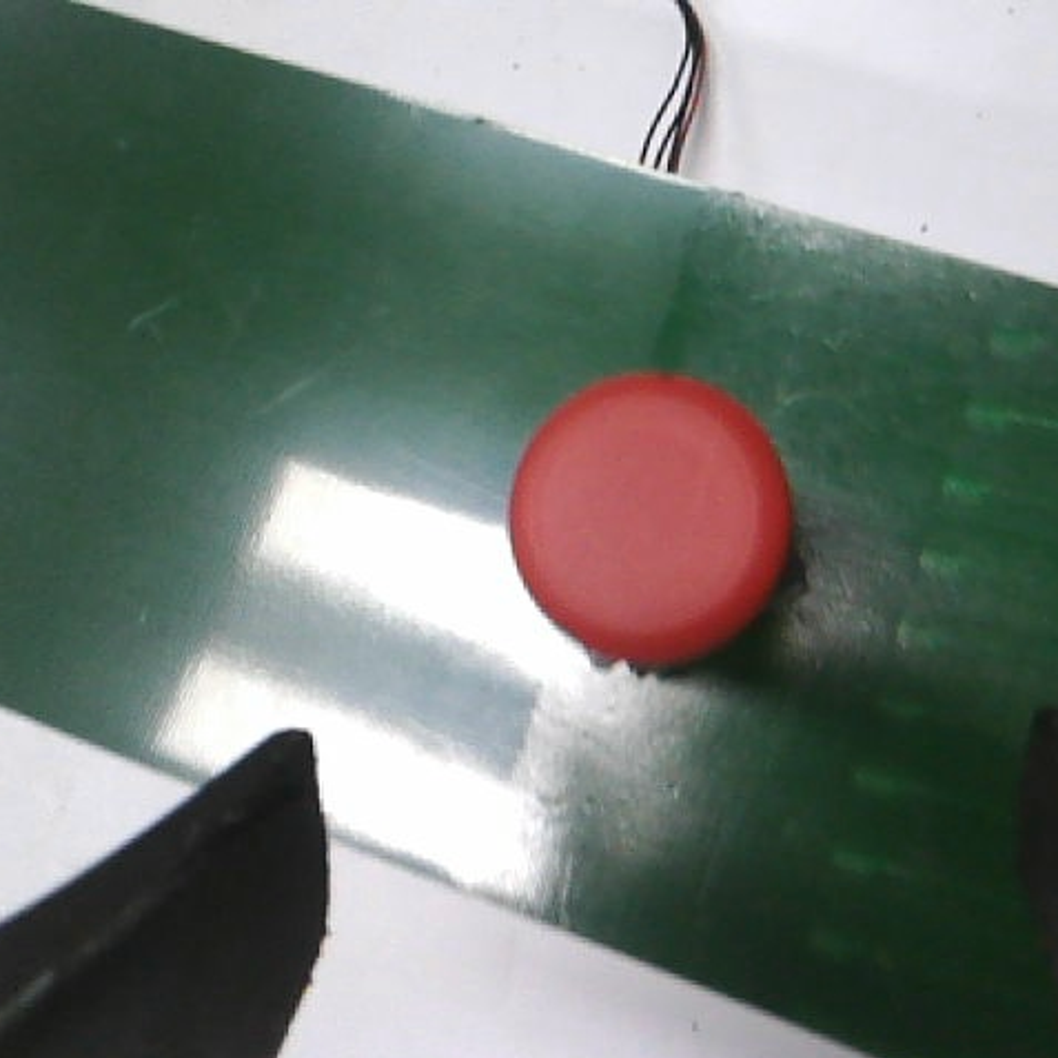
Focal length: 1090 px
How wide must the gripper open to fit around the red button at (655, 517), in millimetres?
40

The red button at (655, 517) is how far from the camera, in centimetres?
14

